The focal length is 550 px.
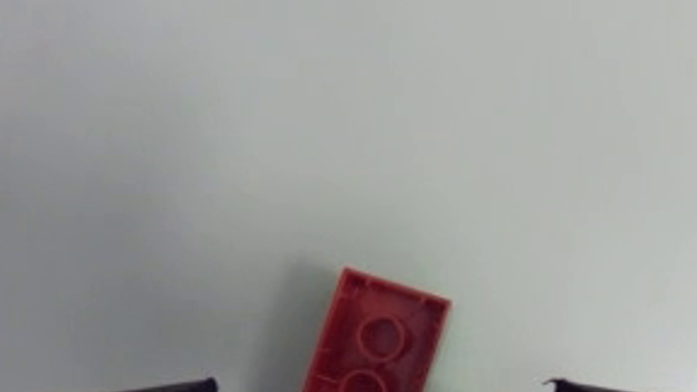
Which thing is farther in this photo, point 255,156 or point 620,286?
point 255,156

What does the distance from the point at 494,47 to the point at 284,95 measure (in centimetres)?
8.5

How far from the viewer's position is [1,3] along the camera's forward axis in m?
0.280

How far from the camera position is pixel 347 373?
149 mm

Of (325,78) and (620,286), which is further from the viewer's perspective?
(325,78)

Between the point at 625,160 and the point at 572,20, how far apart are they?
6.2cm

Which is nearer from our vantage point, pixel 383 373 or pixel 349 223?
pixel 383 373

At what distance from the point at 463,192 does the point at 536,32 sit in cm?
7.3

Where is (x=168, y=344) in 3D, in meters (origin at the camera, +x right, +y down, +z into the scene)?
(-0.072, 0.057, 0.203)

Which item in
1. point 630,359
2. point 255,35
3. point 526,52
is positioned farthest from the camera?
point 255,35

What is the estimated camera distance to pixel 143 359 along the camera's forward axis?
0.670 ft

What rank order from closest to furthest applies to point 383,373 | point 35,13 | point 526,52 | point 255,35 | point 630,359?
1. point 383,373
2. point 630,359
3. point 526,52
4. point 255,35
5. point 35,13

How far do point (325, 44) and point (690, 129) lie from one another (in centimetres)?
15.0

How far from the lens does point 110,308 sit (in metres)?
0.213

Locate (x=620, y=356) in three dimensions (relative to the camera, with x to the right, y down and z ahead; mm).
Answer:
(95, 55, 169)

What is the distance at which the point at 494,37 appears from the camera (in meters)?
0.207

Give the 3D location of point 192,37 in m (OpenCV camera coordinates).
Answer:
(-0.071, -0.072, 0.236)

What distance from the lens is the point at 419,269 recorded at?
191 mm

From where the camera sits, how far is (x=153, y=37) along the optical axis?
0.792 feet

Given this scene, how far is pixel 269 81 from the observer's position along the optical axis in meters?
0.222

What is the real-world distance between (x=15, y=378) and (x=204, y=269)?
11.6cm

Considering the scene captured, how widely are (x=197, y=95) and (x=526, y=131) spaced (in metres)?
0.135

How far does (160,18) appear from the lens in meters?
0.244
